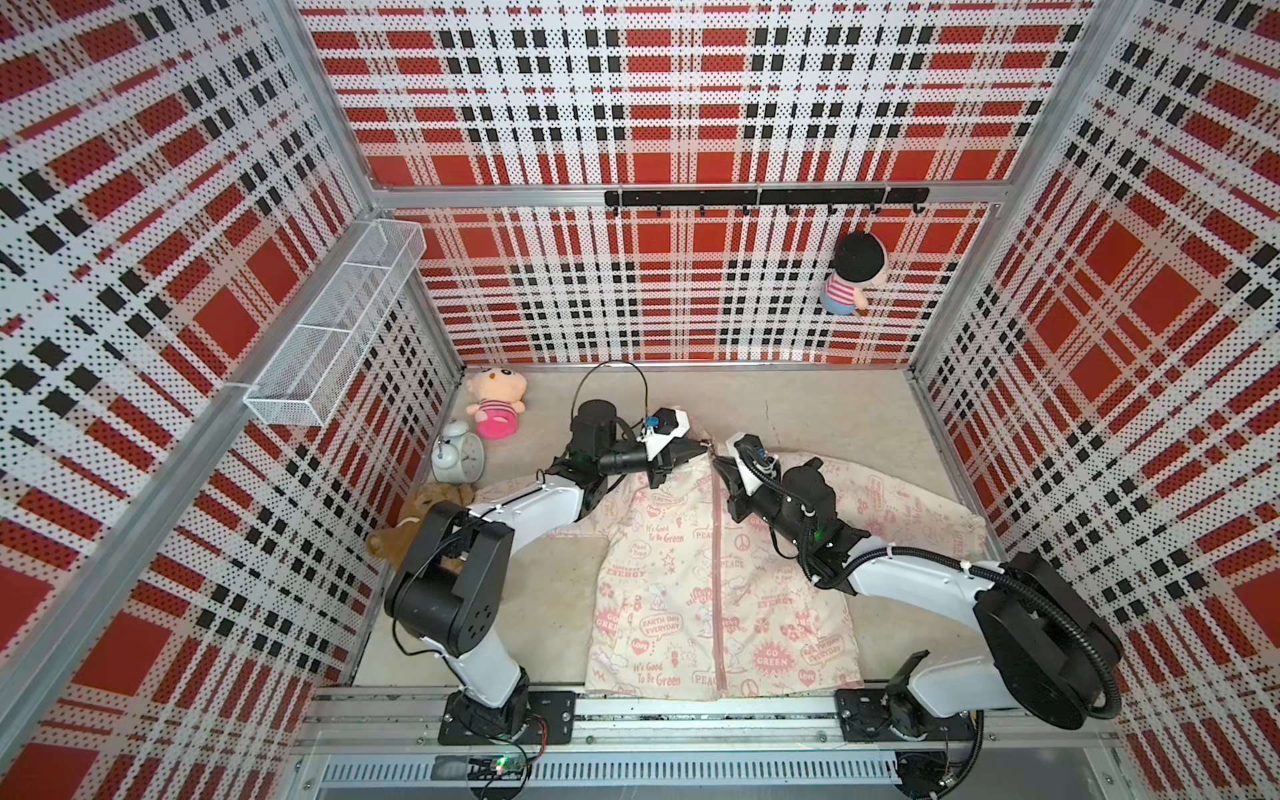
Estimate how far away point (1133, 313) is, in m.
0.702
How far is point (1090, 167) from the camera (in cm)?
77.1
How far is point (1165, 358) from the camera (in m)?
0.654
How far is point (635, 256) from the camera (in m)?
1.045
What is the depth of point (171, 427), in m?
0.559
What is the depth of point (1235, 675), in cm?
58.0
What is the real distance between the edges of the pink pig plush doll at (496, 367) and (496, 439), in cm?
16.7
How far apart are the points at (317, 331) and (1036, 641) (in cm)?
97.5
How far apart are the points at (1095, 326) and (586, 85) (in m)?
0.893
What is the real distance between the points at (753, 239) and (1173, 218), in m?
0.623
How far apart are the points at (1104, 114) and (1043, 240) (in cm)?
19.4
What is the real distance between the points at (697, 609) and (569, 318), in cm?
72.5
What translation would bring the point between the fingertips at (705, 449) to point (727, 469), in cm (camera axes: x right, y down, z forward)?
3.2, 3.0, -2.5
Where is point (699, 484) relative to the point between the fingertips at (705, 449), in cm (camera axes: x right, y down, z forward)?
-0.7, 6.8, 6.3
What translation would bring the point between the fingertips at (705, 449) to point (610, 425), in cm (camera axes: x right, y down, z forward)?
-14.6, -4.1, -10.3
